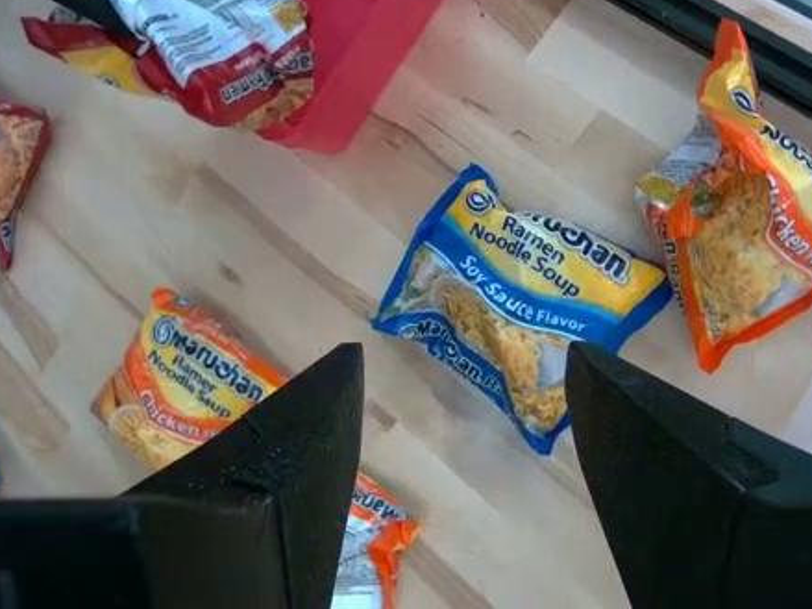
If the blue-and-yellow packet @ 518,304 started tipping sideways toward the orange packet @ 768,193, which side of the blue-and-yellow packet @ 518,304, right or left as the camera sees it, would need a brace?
right
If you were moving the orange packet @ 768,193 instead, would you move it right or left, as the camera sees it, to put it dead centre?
left
